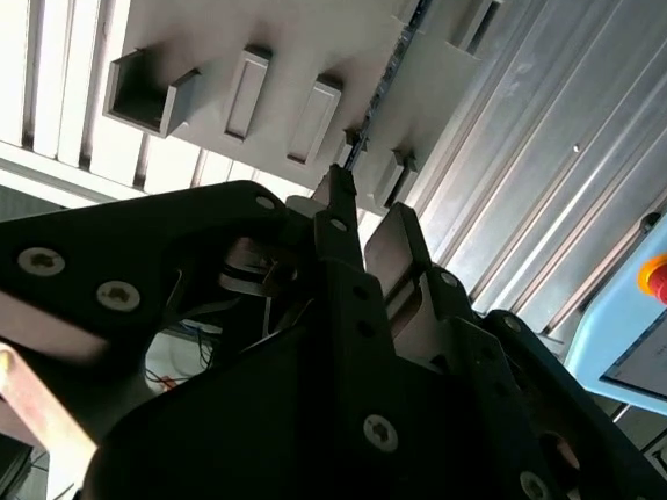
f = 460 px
depth of pixel (520, 354) = 115 millimetres
the thin dark strip located at (398, 60) vs pixel (593, 374) nearer camera = the thin dark strip located at (398, 60)
proximity winner pixel (349, 40) vs pixel (319, 172) = pixel (349, 40)
depth to pixel (625, 299) = 340 millimetres
pixel (172, 137) depth = 317 millimetres
